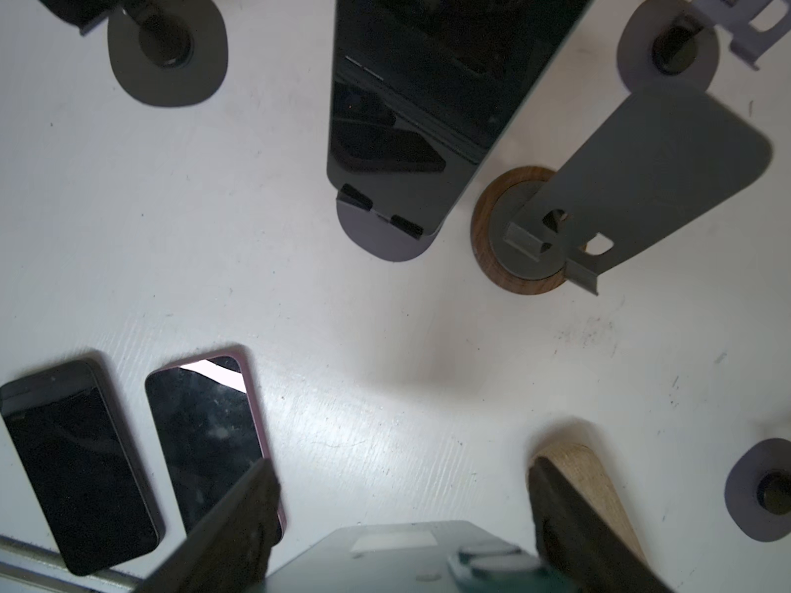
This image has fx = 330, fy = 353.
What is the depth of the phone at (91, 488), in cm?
23.3
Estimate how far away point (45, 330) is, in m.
0.244
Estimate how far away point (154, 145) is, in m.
0.244
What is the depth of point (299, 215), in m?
0.254
